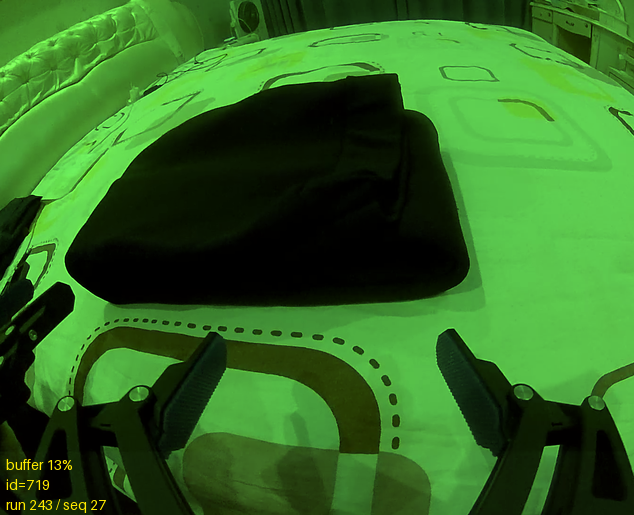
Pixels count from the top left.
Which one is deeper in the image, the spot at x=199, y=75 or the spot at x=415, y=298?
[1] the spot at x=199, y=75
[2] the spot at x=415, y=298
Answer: [1]
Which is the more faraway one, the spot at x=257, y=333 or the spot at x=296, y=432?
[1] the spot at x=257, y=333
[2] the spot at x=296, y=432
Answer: [1]
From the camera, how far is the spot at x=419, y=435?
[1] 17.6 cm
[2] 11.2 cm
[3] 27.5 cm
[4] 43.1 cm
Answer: [2]
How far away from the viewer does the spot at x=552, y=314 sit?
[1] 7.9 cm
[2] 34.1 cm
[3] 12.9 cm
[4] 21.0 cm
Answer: [3]
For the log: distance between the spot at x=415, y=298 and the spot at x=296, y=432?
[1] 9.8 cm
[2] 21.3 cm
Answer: [1]
